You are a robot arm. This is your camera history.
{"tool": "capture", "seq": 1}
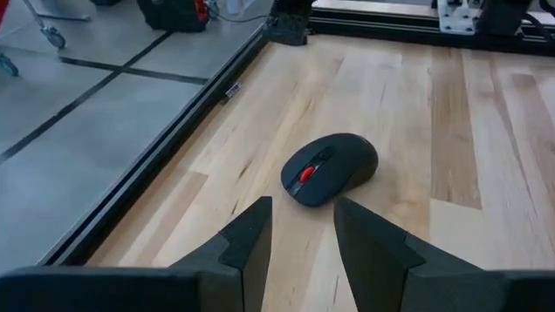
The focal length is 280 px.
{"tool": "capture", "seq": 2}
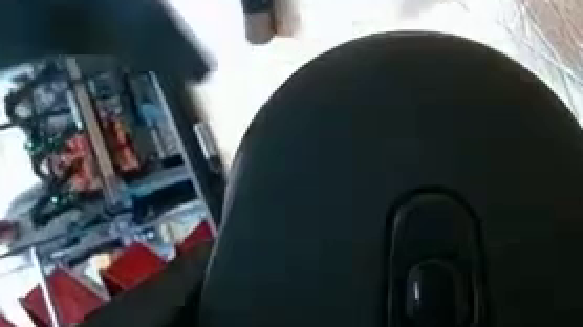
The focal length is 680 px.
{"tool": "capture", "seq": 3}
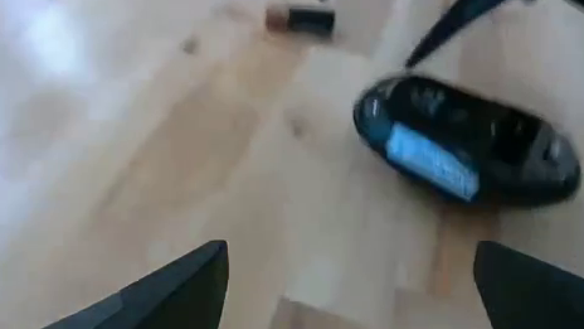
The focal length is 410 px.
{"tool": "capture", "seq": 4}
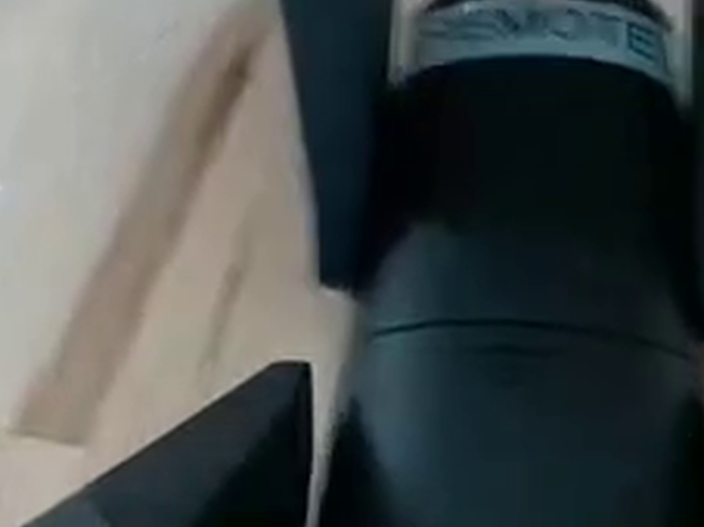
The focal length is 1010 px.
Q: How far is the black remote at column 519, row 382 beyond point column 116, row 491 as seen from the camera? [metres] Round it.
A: 0.02
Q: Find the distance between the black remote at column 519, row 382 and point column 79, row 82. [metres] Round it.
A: 0.10
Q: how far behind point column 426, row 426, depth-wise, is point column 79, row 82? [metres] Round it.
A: 0.07
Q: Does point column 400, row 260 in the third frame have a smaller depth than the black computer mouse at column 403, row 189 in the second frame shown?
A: Nope.
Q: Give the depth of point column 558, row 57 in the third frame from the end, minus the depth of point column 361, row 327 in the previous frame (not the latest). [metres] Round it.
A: -0.03
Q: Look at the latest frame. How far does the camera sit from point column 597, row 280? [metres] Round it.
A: 0.10
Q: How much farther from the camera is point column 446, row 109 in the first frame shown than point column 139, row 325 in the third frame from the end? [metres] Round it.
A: 0.28
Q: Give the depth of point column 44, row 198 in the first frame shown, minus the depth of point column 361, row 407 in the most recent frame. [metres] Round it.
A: 1.19
